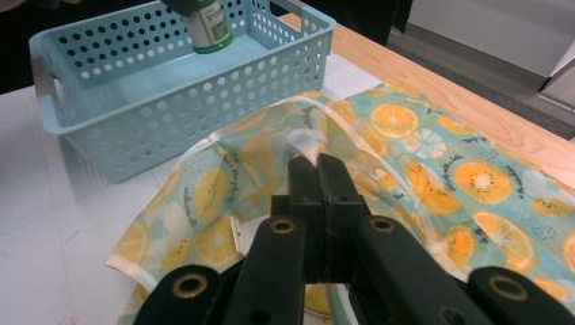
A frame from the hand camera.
I want the one farther from the camera, the spot at x=107, y=103 or the spot at x=528, y=222.
A) the spot at x=107, y=103
B) the spot at x=528, y=222
=> A
Compare the depth of the spot at x=549, y=16 and the light blue perforated basket at pixel x=163, y=102. Which is farther?
A) the light blue perforated basket at pixel x=163, y=102
B) the spot at x=549, y=16
=> B
Give the depth of the bag at pixel x=434, y=168 relative to the camera.
A) 48cm
B) 28cm
=> B
Give an estimate of the distance between the light blue perforated basket at pixel x=163, y=102 and the bag at pixel x=434, y=168.
A) 45cm
B) 26cm
C) 15cm
=> B
Work out how far the spot at x=319, y=279 is from the camera's viewpoint.
A) 4cm
B) 2cm
C) 8cm
=> C
What's the z-distance of the spot at x=198, y=203 from the camera?
A) 41cm
B) 10cm
C) 20cm
D) 83cm
=> C
Checking: how far is the spot at x=434, y=155 from my camera right now?
A) 72cm
B) 29cm
C) 46cm
=> B
How far does the camera sit from the spot at x=14, y=104?
A) 185cm
B) 85cm
C) 39cm
=> C
